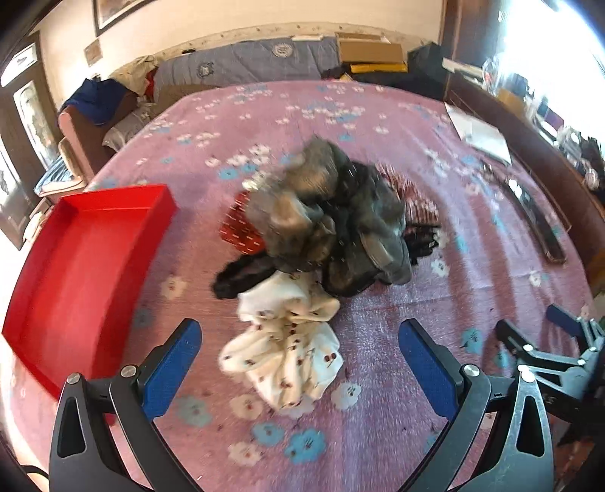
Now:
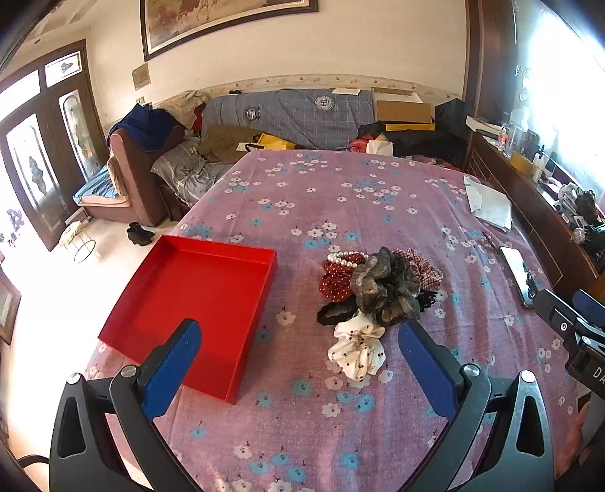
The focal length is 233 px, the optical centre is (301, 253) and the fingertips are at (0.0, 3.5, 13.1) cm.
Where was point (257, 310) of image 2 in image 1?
[122, 276]
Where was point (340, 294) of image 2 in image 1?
[253, 239]
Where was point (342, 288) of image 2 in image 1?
[256, 228]
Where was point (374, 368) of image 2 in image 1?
[319, 385]
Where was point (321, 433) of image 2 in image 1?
[231, 489]
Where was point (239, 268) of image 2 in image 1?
[125, 220]
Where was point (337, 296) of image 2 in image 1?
[248, 244]
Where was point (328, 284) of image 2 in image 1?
[233, 222]
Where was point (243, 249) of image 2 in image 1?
[131, 188]
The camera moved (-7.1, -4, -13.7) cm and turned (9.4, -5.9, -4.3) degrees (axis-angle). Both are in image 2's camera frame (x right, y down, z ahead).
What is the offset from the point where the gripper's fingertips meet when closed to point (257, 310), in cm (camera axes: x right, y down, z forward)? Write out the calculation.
Match in image 1: (122, 276)
Lens distortion: too large to triangulate
Estimated depth: about 29.4 cm
Right of the camera: about -5.7 cm
Down from the camera: about 7.5 cm
From the fingertips = (right, down, depth) - fingertips = (-5.7, 7.5, 29.4) - (0.0, 3.5, 13.1) = (-5.7, 4.0, 16.3) cm
If I closed now, would that point be between the fingertips? no
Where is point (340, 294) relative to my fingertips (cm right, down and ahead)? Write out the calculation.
Match in image 1: (253, 239)
Lens distortion: small
With the camera's turn undone = (253, 239) rotated by (-9.4, 5.9, 4.3) degrees = (277, 275)
Parallax in x = 277 - 340 = -63 px
Pixels from centre = 277 - 301 = -24 px
Depth = (focal length * move right - pixels from centre * move ahead) / parallax = (233 * (-7.1) - (-24) * (-13.7)) / (-63) = (-1654.3 - 328.8) / (-63) = -1983.1 / (-63) = 31.5 cm
Right of the camera: about 5.5 cm
Down from the camera: about 5.7 cm
From the fingertips = (right, down, depth) - fingertips = (5.5, 5.7, 31.5) - (0.0, 3.5, 13.1) = (5.5, 2.2, 18.4) cm
If I closed now, would that point be between the fingertips? no
